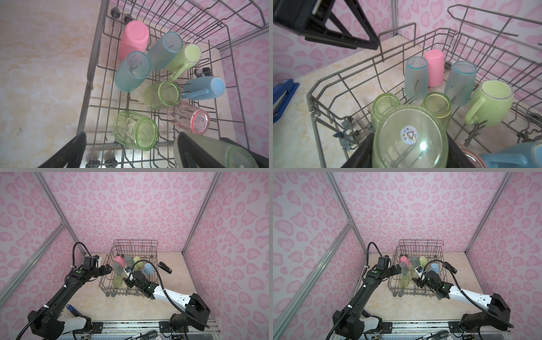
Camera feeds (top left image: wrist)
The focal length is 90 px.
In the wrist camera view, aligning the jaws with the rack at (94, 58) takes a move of 41 millimetres to the left and 64 millimetres up.
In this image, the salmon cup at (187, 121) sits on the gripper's right.
